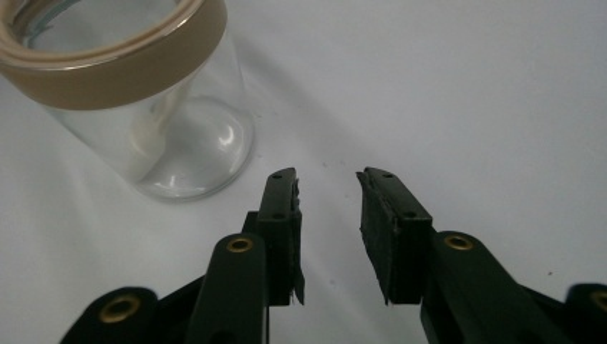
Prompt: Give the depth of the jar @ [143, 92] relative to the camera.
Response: 4.5 inches

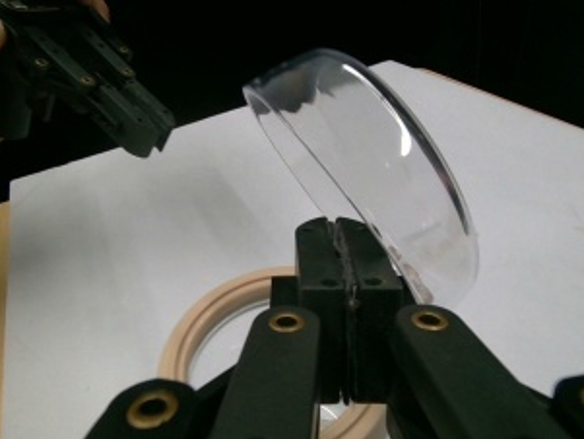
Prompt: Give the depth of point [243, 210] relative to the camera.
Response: 14.1 inches

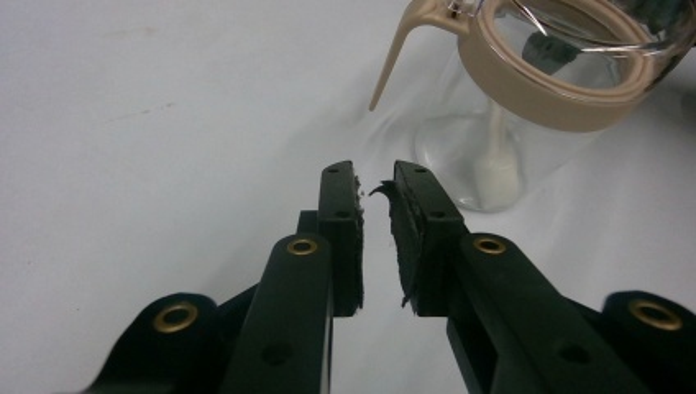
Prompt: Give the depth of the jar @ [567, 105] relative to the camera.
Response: 5.1 inches

